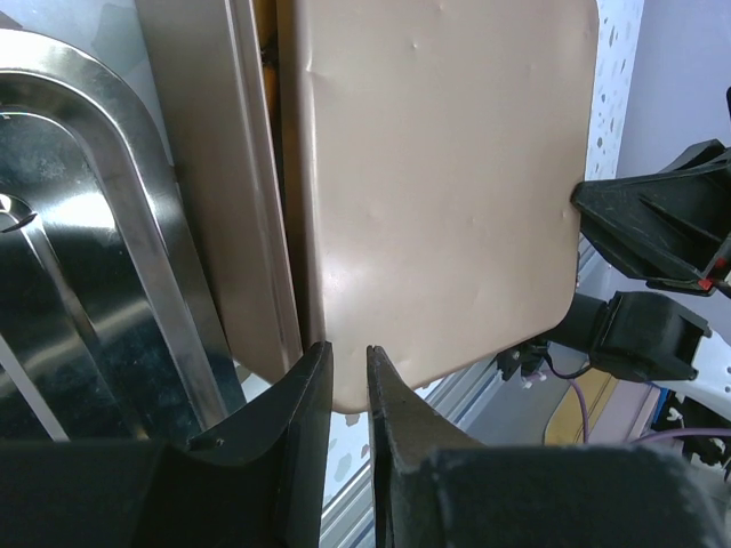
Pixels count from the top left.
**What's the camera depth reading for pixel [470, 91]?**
18.5 cm

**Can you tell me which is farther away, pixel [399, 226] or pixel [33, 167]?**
pixel [399, 226]

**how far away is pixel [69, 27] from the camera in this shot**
13.1 cm

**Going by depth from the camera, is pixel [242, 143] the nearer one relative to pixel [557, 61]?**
yes

